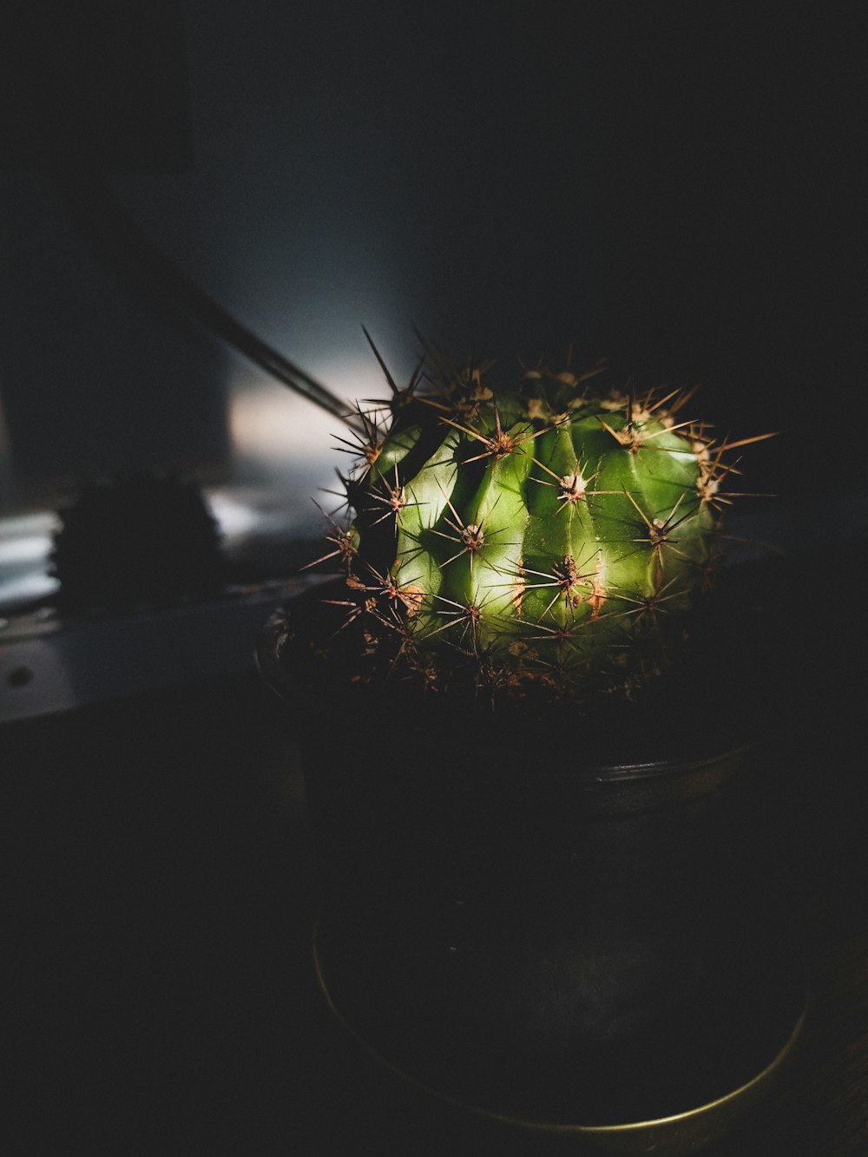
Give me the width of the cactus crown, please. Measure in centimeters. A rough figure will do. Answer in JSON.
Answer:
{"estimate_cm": 7}
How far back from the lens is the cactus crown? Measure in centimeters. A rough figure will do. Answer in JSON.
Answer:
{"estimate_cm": 16}
